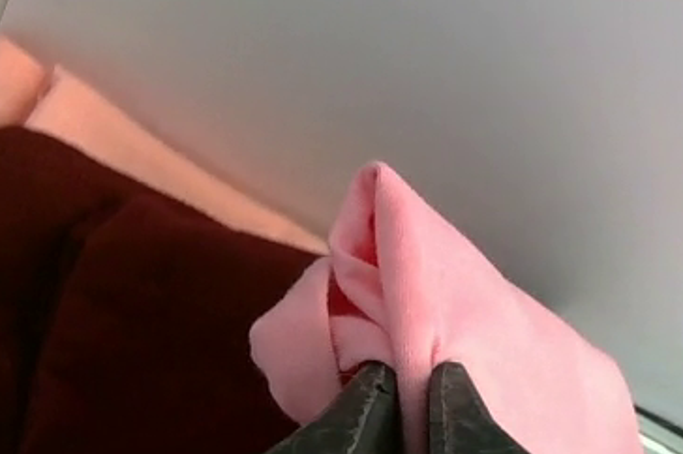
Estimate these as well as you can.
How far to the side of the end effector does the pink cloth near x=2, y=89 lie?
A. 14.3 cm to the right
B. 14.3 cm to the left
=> B
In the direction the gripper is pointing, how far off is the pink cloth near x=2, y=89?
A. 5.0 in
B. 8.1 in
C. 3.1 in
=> A
